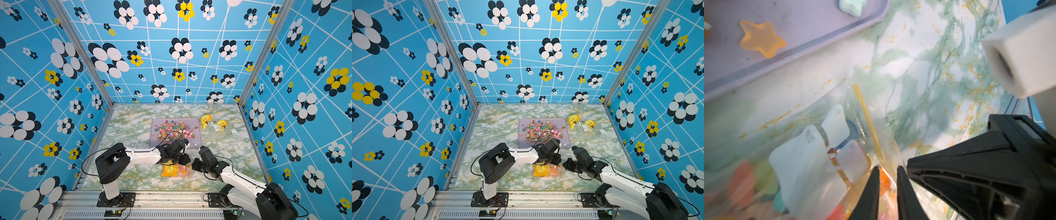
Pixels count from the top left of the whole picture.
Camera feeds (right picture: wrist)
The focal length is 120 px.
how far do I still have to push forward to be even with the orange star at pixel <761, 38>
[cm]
~2.4 centimeters

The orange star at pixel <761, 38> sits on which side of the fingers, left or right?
left

